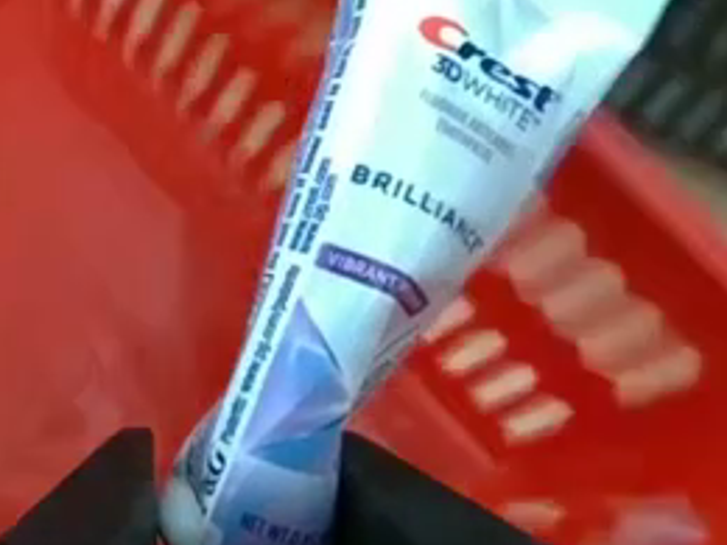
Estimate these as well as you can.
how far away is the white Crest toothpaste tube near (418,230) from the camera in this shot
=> roughly 0.091 m
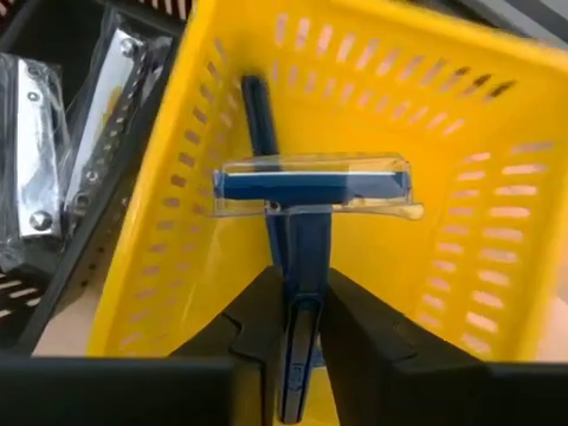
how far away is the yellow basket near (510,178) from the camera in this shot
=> roughly 0.137 m
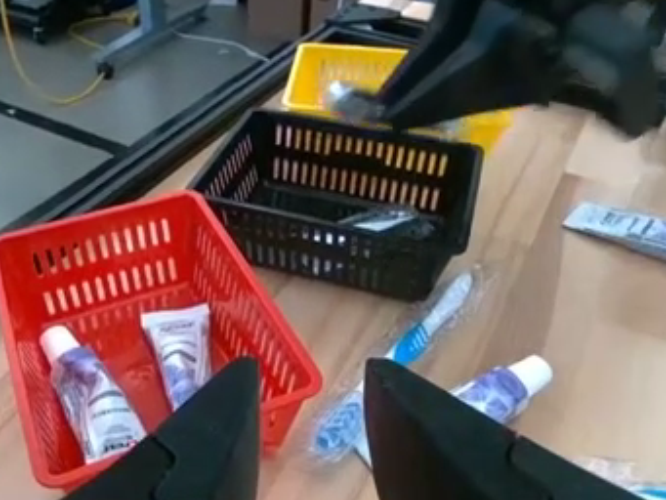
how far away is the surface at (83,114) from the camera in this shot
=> roughly 2.245 m
